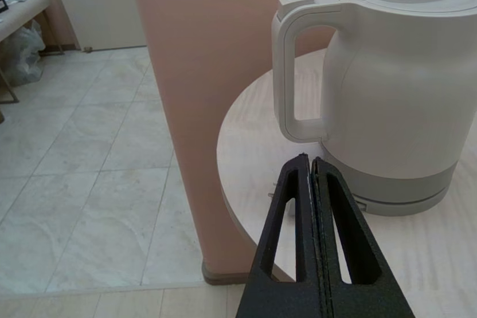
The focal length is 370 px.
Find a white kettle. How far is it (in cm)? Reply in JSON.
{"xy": [403, 84], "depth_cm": 28.2}
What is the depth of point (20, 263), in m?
1.32
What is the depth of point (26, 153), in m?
1.80
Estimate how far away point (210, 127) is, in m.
0.82
